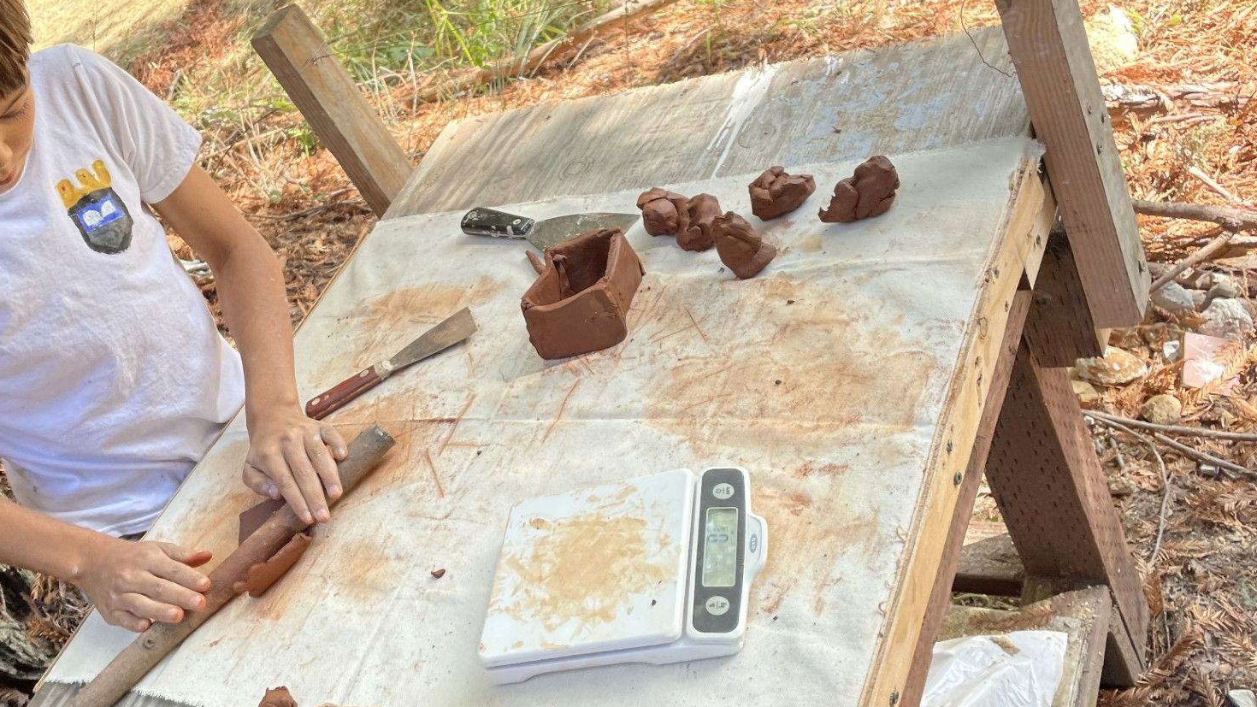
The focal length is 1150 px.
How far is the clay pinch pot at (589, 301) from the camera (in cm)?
167.1
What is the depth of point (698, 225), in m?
1.762
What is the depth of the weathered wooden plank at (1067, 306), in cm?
190.0
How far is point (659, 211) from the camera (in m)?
1.803
